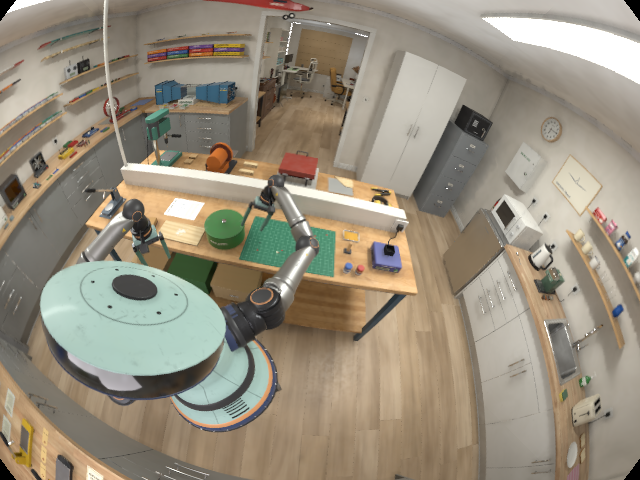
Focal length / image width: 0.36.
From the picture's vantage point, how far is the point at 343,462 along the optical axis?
1089 millimetres

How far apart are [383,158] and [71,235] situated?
3.87 m

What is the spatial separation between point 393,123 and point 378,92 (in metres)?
0.56

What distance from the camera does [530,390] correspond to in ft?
3.07

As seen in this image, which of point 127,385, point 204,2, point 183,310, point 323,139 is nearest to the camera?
point 127,385

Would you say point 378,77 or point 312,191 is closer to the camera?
point 312,191

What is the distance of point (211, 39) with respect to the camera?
2.04m

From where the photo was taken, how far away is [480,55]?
1.82 meters

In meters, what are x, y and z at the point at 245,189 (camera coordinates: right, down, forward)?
(-0.409, -0.277, 1.217)

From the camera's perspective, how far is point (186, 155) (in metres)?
1.53

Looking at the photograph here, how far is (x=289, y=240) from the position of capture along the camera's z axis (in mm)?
1170

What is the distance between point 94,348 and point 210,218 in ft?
3.27

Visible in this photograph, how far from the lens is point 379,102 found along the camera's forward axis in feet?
8.78

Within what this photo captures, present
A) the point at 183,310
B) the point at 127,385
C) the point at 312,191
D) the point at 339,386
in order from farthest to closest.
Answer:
1. the point at 339,386
2. the point at 312,191
3. the point at 183,310
4. the point at 127,385

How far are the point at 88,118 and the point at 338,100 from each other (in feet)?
20.51

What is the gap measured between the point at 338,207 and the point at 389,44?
8.108ft

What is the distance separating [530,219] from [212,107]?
3.70 m

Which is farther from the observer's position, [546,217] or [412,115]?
[412,115]

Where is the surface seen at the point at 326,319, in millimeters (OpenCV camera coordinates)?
(48, 581, 1641)

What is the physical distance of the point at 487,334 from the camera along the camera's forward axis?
1.60 meters

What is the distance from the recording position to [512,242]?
1.66 m

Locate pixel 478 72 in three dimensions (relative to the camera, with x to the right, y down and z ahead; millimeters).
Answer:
(2145, -2266, 2058)

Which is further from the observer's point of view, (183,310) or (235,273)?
(235,273)
